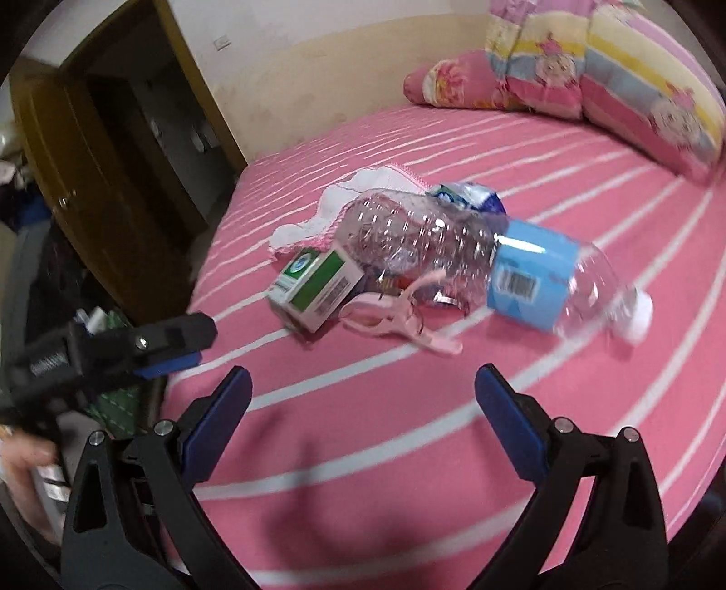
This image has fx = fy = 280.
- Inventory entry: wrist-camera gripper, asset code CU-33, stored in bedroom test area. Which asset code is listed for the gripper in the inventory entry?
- CU-33
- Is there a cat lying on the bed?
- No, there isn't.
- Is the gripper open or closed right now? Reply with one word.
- Open
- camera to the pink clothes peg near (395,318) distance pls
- 19.2 cm.
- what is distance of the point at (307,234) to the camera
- 31.9 cm.
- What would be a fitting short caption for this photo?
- Gripper approaching clutter on a striped bed
